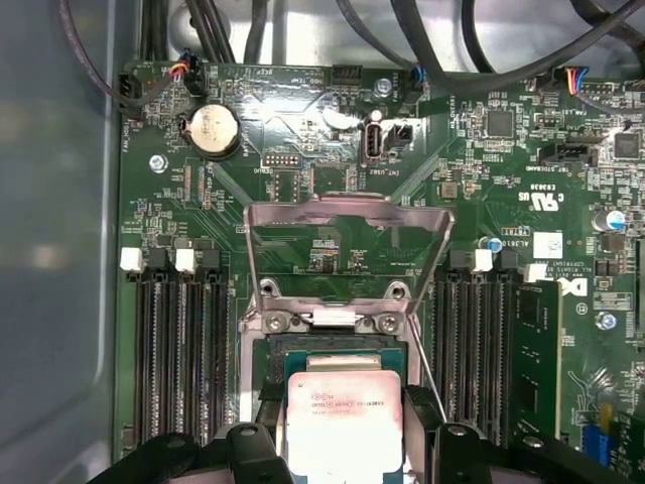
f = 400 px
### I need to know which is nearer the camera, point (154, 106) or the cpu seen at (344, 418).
The cpu seen at (344, 418)

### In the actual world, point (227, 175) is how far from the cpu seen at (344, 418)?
Approximately 0.109m

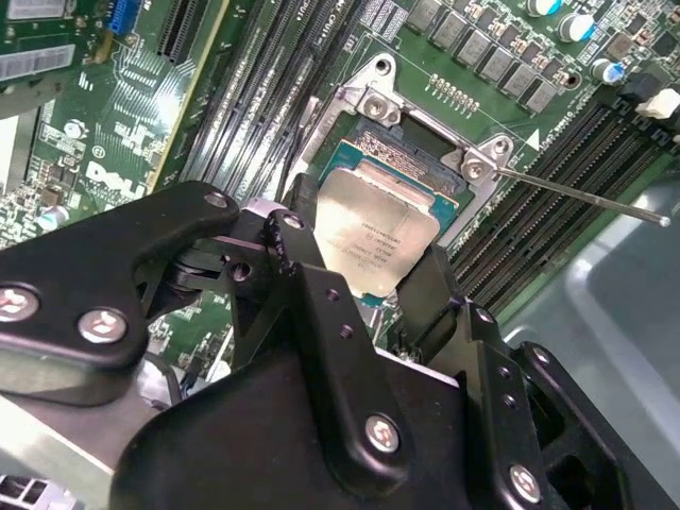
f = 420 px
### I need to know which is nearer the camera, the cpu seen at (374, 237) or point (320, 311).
Point (320, 311)

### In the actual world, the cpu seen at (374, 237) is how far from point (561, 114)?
Approximately 0.088m

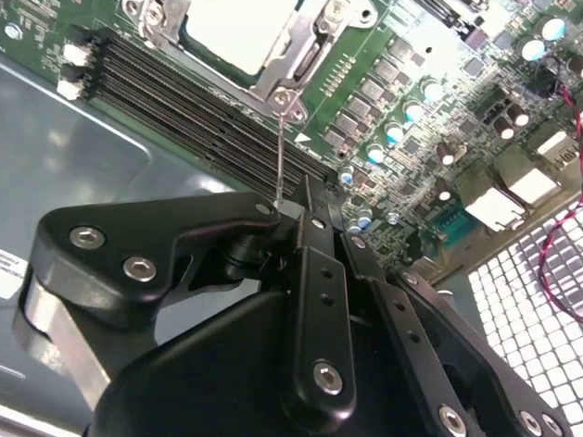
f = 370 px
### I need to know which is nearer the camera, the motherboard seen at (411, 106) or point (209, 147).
The motherboard seen at (411, 106)

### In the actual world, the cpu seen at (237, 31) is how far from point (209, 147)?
Approximately 0.069m

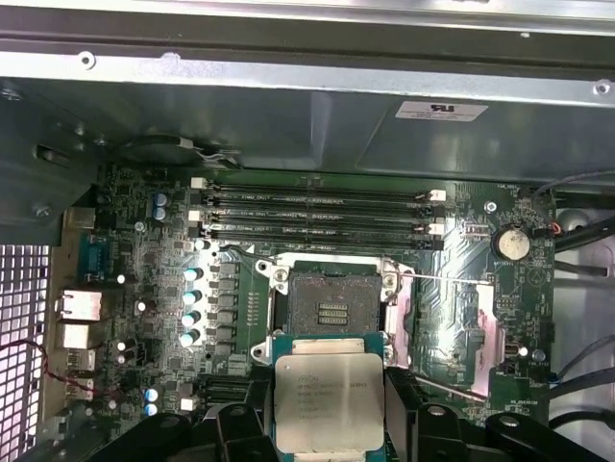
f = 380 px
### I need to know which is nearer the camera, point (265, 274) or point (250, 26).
Point (250, 26)

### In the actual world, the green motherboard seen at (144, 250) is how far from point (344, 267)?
Approximately 0.132m

